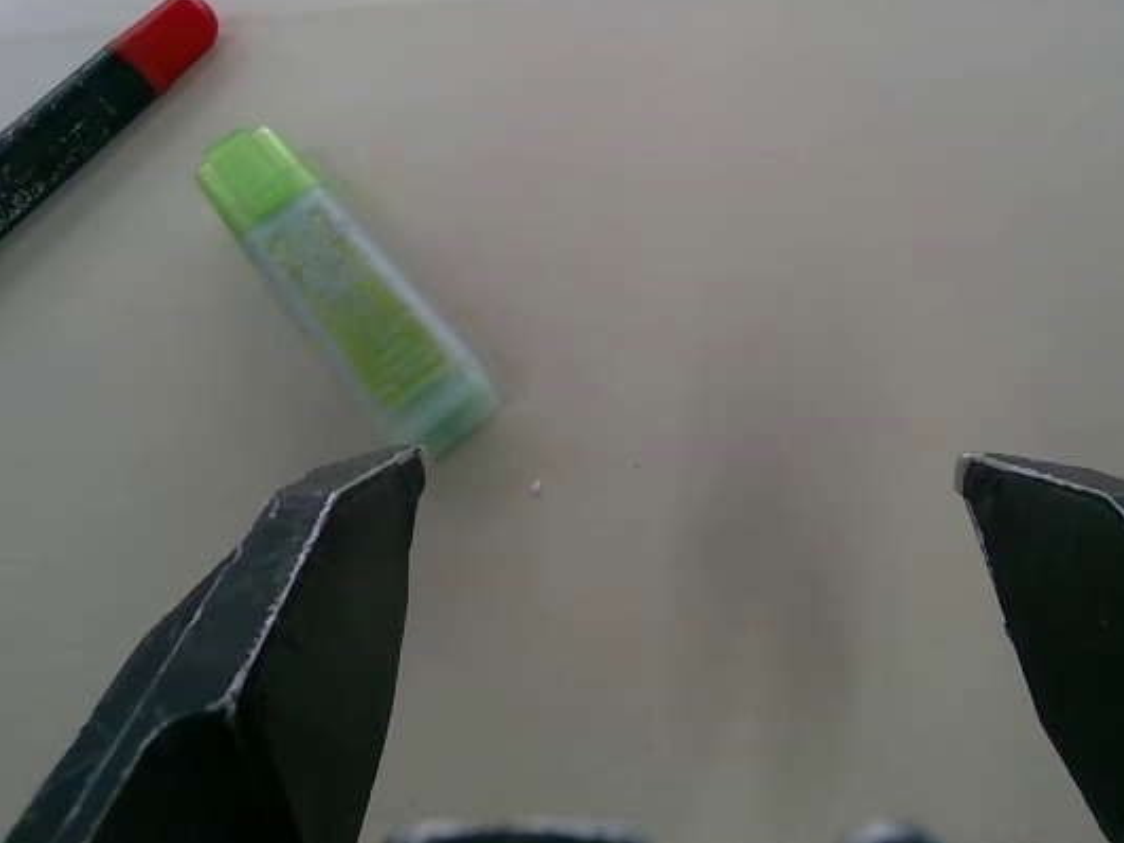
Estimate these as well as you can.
I'm curious how wide the highlighter is. Report lengths in cm. -> 2.3 cm.
From the camera's point of view, is the highlighter or the marker farther away? -> The marker.
how far is it the highlighter to the marker
Report lengths in cm. -> 13.5 cm.
